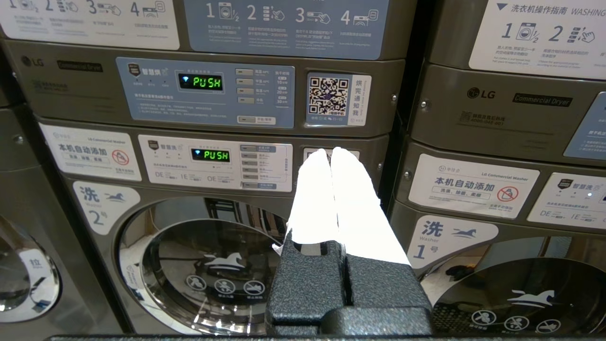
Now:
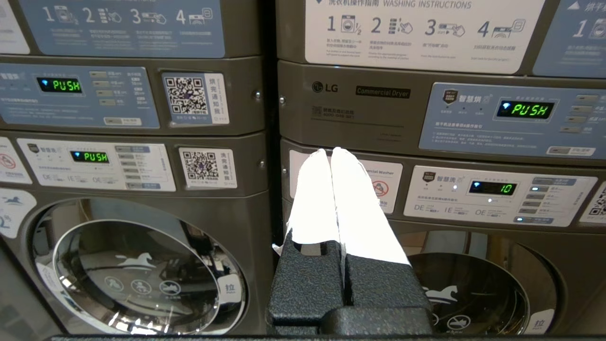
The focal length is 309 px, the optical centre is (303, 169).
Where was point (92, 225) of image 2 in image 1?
[190, 223]
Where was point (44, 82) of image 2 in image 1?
[185, 79]
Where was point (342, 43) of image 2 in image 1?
[513, 50]
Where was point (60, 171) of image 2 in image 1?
[175, 169]
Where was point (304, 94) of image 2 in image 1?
[456, 99]
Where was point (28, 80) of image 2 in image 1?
[169, 76]
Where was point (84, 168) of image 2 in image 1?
[201, 166]
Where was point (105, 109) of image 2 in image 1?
[241, 107]
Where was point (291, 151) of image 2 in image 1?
[423, 155]
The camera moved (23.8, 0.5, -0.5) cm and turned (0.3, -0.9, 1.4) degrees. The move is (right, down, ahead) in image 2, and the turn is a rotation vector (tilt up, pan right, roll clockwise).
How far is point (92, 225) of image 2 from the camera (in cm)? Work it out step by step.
Match in image 1: (190, 223)
Lens distortion: small
With the camera's turn undone = (190, 223) rotated by (-0.3, 0.9, -1.4) degrees = (197, 227)
Disparity in x = 197 - 92 = 105 px
Pixels from centre = 197 - 303 = -106 px
Depth = (focal length × move right - pixels from centre × move ahead) / disparity = (309 × 23.8 - (-106) × (-0.5)) / 105 = (7354.2 - 53) / 105 = 7301.2 / 105 = 69.5 cm
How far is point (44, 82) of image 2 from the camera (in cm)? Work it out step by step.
Match in image 1: (185, 79)
Lens distortion: small
With the camera's turn undone = (185, 79) rotated by (-0.3, 0.9, -1.4) degrees = (189, 84)
Disparity in x = 189 - 44 = 145 px
Pixels from centre = 189 - 303 = -114 px
Depth = (focal length × move right - pixels from centre × move ahead) / disparity = (309 × 23.8 - (-114) × (-0.5)) / 145 = (7354.2 - 57) / 145 = 7297.2 / 145 = 50.3 cm
